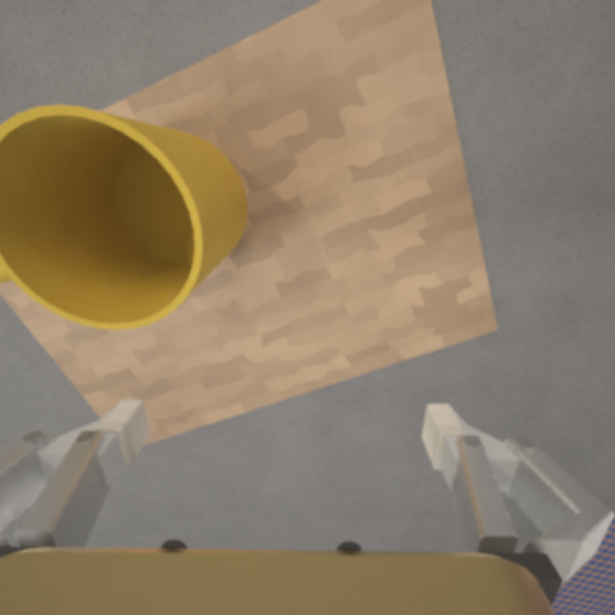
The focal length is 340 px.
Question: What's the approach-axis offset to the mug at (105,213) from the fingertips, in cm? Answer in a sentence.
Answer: Along the gripper's pointing direction, the mug at (105,213) lies ahead of the fingertips by 11.5 cm.

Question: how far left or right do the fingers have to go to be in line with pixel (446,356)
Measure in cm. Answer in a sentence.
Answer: With respect to the gripper tips, the lateral displacement of pixel (446,356) is 11.3 cm to the right.

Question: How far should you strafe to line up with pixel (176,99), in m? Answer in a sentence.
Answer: To line the gripper up with pixel (176,99), it needs to move 0.072 m to the left.

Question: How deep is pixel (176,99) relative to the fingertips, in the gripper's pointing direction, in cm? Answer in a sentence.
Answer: To be level with pixel (176,99), the gripper must still advance 13.4 cm.

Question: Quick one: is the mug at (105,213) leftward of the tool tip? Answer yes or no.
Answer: Yes.

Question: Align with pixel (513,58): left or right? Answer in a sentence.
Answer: Aligning the TCP with pixel (513,58) requires a shift to the right.

